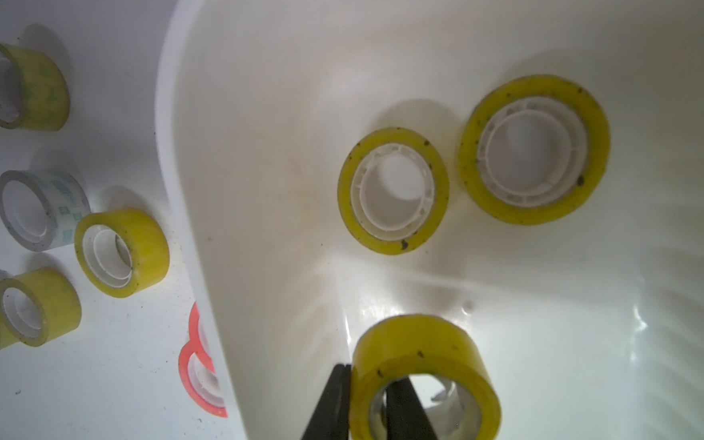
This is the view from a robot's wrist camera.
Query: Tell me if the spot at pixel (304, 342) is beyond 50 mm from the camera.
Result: Yes.
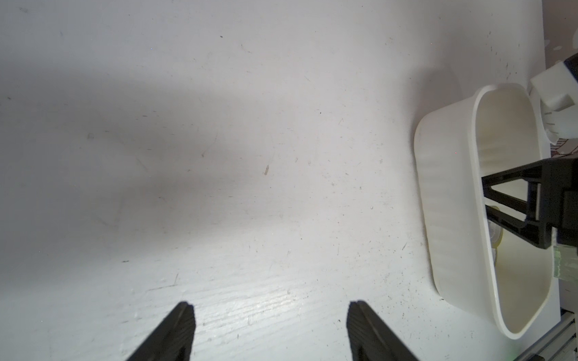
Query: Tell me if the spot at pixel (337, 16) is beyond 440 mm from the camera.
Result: No.
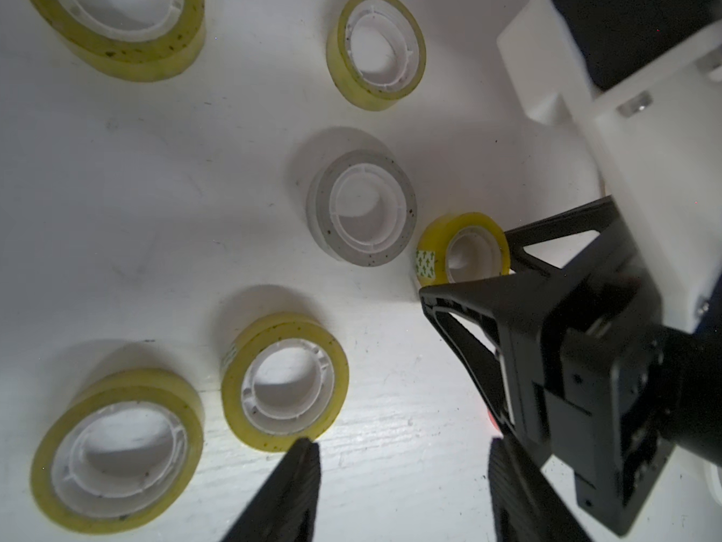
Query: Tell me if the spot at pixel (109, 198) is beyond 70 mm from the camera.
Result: Yes.
